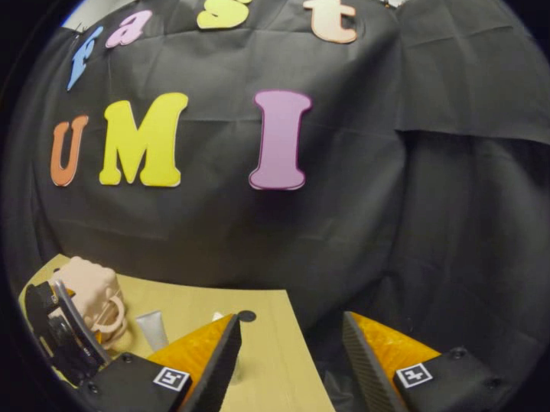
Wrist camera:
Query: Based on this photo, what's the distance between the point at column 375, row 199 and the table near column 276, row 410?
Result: Roughly 30.6 inches
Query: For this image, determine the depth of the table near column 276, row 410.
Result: Roughly 13.0 inches
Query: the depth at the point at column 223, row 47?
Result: Roughly 25.9 inches
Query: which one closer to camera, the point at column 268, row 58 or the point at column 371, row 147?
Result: The point at column 268, row 58
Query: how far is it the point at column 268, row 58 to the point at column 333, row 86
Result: Roughly 9.2 inches
